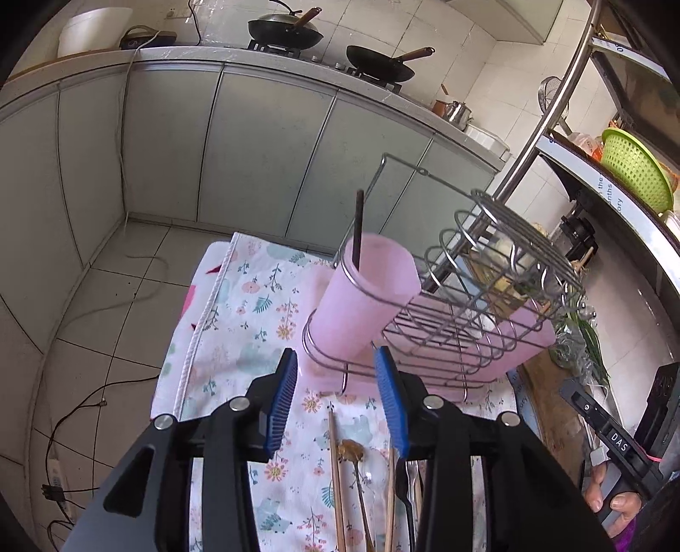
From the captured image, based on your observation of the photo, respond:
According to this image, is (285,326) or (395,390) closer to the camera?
(395,390)

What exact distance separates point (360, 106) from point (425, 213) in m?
0.549

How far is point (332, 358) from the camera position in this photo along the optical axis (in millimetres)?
236

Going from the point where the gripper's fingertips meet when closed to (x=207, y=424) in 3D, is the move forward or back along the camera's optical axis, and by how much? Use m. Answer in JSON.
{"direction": "back", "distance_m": 0.065}

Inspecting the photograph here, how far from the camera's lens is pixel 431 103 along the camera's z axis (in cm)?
112.8

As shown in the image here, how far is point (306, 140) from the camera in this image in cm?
79.3

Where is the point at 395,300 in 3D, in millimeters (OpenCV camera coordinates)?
(37, 8, 169)

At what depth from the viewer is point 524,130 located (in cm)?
76.2

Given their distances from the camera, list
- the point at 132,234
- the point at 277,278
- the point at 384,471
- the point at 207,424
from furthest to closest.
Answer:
the point at 132,234
the point at 277,278
the point at 384,471
the point at 207,424

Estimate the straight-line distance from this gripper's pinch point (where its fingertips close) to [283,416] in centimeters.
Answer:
5.2

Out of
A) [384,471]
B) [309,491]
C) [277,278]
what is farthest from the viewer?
[277,278]

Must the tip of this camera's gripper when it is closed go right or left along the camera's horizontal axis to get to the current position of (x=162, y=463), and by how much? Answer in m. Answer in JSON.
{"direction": "left", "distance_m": 0.045}

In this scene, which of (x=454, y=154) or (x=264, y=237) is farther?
(x=264, y=237)

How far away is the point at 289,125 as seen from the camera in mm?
742

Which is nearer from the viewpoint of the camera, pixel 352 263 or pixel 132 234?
pixel 352 263

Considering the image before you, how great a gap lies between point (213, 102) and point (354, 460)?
98.3cm

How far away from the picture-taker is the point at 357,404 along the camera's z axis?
0.275 meters

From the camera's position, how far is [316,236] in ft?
3.673

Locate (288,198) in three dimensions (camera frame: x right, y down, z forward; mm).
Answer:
(-191, -349, 964)

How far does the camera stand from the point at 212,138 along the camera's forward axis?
0.723 m

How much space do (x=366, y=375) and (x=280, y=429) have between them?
196 mm

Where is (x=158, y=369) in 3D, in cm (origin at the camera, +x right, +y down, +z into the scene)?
(-51.9, 23.4, 60.0)

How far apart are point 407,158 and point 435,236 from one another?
439 mm

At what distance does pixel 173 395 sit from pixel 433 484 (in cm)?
23.9

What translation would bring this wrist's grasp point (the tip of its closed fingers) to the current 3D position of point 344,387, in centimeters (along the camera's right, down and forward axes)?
(0.7, 6.5, 11.9)

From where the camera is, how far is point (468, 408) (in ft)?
1.052

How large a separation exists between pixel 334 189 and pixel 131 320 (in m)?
0.869
